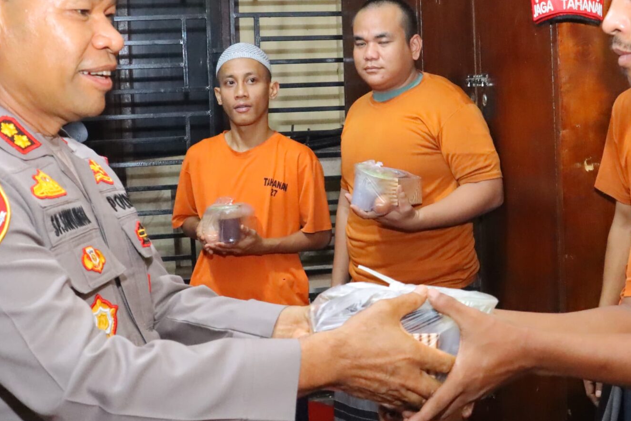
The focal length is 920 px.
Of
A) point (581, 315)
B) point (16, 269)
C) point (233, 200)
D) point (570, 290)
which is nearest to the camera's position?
point (16, 269)

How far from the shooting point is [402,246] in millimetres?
3225

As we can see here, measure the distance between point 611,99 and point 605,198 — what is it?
0.99 ft

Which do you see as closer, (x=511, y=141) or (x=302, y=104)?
(x=511, y=141)

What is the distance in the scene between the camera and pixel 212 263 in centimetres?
356

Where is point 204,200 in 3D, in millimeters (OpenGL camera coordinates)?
(-445, 41, -3704)

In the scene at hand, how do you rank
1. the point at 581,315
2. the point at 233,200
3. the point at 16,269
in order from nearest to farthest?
1. the point at 16,269
2. the point at 581,315
3. the point at 233,200

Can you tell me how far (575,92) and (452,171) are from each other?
555 mm

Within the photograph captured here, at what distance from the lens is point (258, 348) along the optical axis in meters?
1.42

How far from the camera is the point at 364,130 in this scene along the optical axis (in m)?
3.37

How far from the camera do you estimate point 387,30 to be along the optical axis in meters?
3.29

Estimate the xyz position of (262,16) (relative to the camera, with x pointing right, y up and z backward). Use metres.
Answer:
(-0.28, 1.04, -4.95)

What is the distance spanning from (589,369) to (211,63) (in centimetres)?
387

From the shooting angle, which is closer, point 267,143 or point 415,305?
point 415,305

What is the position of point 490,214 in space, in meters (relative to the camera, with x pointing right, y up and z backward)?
(0.63, -0.01, -3.28)

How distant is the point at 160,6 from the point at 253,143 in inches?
68.7

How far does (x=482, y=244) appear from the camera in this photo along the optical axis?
11.1 feet

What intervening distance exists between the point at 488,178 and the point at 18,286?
205cm

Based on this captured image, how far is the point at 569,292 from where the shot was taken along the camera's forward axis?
2.80 meters

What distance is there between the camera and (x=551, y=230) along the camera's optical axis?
9.37ft

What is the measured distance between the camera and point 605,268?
2699mm

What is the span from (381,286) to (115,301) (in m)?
0.48

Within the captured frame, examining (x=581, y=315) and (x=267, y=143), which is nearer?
(x=581, y=315)
